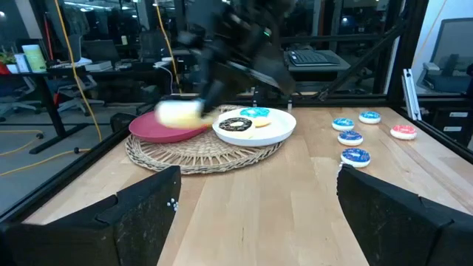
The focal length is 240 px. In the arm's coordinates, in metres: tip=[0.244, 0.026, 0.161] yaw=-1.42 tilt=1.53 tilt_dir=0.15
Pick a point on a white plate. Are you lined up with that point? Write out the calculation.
White plate: pixel (270, 134)
Going straight down, the gripper lands: below the image
Error right in the image ≈ 0.052 m
Error up in the image ≈ 0.377 m
Image right, in the arm's axes = (cos(yaw), sin(yaw)) = (cos(-1.42), sin(-1.42)) = (0.150, -0.989)
Image up, in the arm's axes = (-sin(yaw), cos(yaw)) = (0.989, 0.150)
Move = error right × image right + error up × image up = 0.052 × (0.150, -0.989) + 0.377 × (0.989, 0.150) = (0.381, 0.005) m
Target = tip + move = (0.244, 0.026) + (0.381, 0.005) = (0.625, 0.031) m
Length of the move = √(0.381² + 0.005²) = 0.381 m
Lined up (within 0.02 m)? 0.381 ≥ 0.02, so no
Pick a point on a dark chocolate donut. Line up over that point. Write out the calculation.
Dark chocolate donut: pixel (225, 125)
Going straight down, the gripper lands: below the image
Error right in the image ≈ -0.042 m
Error up in the image ≈ 0.408 m
Image right, in the arm's axes = (cos(yaw), sin(yaw)) = (cos(-1.42), sin(-1.42)) = (0.150, -0.989)
Image up, in the arm's axes = (-sin(yaw), cos(yaw)) = (0.989, 0.150)
Move = error right × image right + error up × image up = -0.042 × (0.150, -0.989) + 0.408 × (0.989, 0.150) = (0.397, 0.103) m
Target = tip + move = (0.244, 0.026) + (0.397, 0.103) = (0.641, 0.129) m
Length of the move = √(0.397² + 0.103²) = 0.410 m
Lined up already (within 0.02 m)? 0.410 ≥ 0.02, so no
